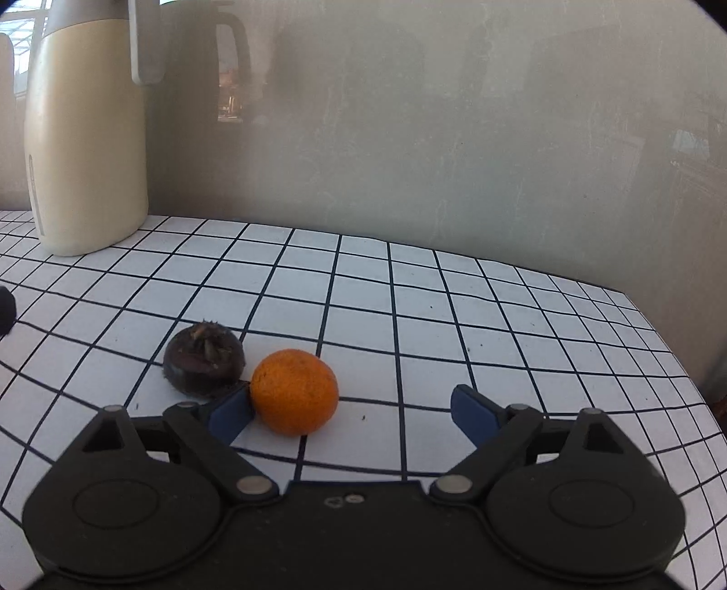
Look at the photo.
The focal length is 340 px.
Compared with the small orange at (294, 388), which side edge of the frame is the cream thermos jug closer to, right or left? Left
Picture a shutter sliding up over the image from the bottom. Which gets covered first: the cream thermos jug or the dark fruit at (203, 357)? The dark fruit
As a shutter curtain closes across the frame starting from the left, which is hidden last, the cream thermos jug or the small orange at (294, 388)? The small orange
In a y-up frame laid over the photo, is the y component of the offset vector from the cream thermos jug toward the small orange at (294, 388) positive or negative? Negative
